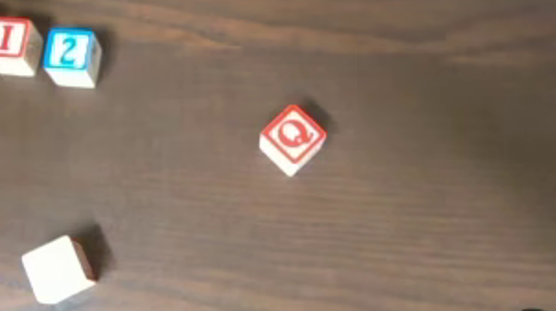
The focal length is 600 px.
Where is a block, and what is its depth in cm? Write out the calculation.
Position in the image: (293, 135)
Edge pixels: (273, 159), (312, 117)
Size in the image = sqrt((312 - 273)^2 + (159 - 117)^2) = 57 px
Real size ≈ 3.6 cm
Depth = focal length * real size / size in the image = 600 * 3.6 / 57 = 37.9 cm
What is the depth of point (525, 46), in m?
0.413
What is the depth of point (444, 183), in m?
0.389
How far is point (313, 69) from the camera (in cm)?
41.7
